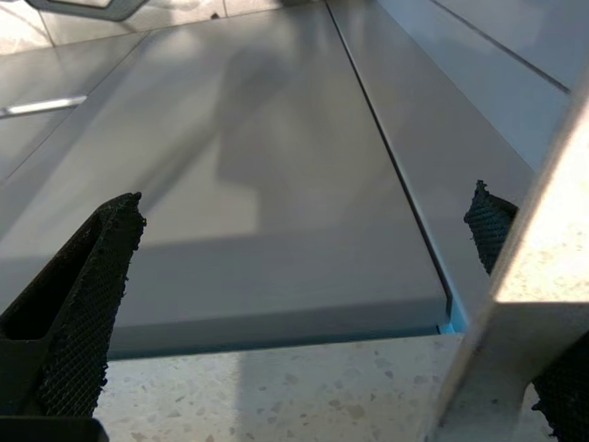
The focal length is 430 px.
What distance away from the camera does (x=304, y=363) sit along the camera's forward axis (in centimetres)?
14.7

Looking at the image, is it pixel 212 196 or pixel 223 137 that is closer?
pixel 212 196

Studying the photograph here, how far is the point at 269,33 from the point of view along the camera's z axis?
0.593 meters

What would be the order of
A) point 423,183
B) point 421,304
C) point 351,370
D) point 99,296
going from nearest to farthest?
point 99,296 < point 351,370 < point 421,304 < point 423,183

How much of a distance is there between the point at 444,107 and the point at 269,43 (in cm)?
29.5

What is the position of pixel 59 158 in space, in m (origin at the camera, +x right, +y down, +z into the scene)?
(-0.203, -0.054, 0.355)

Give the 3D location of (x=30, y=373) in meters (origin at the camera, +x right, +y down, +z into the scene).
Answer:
(-0.041, 0.024, 0.063)

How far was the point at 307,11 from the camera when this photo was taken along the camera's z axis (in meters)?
0.671

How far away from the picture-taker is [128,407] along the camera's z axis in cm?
14.0

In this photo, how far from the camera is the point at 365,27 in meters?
0.545

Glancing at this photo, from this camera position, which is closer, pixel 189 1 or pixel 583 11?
pixel 583 11

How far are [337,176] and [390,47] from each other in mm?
256

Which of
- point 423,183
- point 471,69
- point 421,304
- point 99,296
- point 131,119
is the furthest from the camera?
point 131,119

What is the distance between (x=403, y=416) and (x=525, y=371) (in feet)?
0.184

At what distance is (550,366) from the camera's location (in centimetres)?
8.4

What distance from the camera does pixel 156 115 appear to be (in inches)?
15.81

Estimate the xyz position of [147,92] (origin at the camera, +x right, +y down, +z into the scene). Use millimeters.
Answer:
(-164, -142, 464)

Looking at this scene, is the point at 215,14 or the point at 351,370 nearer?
the point at 351,370

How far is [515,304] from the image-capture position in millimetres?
73

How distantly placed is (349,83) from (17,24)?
705mm

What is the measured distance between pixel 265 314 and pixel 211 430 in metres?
0.070

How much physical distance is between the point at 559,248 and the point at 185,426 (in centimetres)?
11.6

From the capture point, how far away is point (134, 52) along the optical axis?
2.026ft
